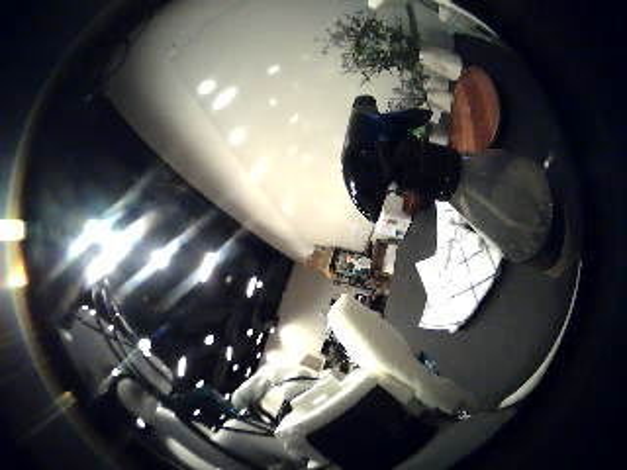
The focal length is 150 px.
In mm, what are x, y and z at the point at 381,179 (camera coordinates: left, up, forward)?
(-34, 26, 67)

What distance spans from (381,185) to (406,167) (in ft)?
0.054

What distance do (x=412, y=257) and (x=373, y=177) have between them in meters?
0.740

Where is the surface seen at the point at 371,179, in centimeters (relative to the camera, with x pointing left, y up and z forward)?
(-2.9, 2.6, 6.9)

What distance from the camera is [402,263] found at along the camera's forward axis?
76.1 centimetres

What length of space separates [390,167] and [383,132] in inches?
0.80

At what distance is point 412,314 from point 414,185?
23.34 inches

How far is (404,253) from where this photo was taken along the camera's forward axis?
0.764 m

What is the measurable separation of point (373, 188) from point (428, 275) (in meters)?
0.526

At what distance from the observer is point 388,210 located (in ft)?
2.666

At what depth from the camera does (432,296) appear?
1.124 feet

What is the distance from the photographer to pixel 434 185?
6.2 cm

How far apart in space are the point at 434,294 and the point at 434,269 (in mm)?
86

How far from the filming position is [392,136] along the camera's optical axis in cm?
6.3

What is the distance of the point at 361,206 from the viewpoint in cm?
7.7

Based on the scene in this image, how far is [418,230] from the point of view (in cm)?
63.5

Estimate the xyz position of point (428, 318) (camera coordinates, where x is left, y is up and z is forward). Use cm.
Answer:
(-32.2, -24.0, 31.1)

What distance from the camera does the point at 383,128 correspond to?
64 mm
